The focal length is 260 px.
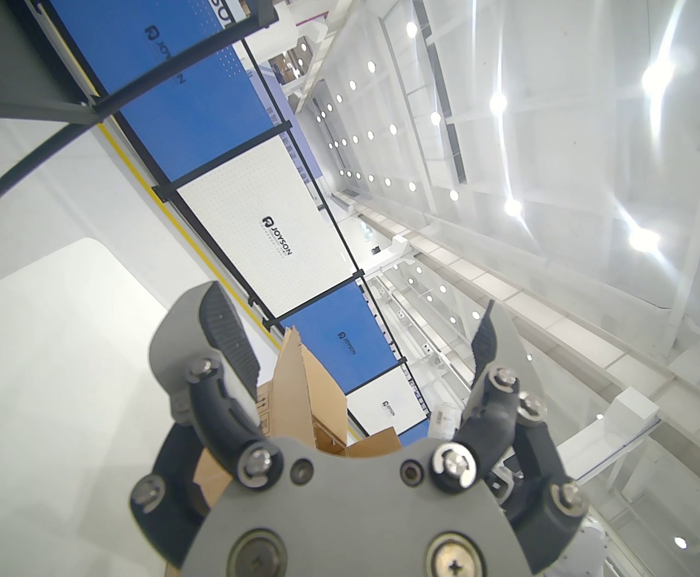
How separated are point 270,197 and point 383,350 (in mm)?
2206

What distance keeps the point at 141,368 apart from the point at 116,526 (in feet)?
0.70

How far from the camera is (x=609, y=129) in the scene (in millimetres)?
4167

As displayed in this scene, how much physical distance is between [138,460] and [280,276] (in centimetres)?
237.8

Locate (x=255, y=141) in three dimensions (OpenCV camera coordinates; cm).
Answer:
(-78.8, -113.5, 197.2)

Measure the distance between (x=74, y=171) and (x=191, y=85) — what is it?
1003 millimetres

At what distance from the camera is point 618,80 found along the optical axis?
3.60 meters

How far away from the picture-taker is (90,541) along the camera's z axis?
0.21 m

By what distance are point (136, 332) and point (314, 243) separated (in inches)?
85.70

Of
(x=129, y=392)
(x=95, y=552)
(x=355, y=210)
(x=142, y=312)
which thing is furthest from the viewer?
(x=355, y=210)

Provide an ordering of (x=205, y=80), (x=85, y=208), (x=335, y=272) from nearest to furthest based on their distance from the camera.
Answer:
(x=85, y=208), (x=205, y=80), (x=335, y=272)

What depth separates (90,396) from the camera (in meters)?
0.29

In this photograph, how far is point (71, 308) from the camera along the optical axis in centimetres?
32.6

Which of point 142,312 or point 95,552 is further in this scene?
point 142,312

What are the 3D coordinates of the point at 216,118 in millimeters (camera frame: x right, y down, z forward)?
(-1052, -1276, 1885)

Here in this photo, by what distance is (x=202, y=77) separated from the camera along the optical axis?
1734mm

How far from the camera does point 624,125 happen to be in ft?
12.87

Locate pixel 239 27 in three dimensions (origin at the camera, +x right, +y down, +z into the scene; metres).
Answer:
(-0.197, -0.436, 0.404)

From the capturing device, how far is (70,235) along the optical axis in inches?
42.59

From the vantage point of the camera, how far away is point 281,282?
264.1cm

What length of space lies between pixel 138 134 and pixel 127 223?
840 mm

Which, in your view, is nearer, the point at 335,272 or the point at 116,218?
the point at 116,218
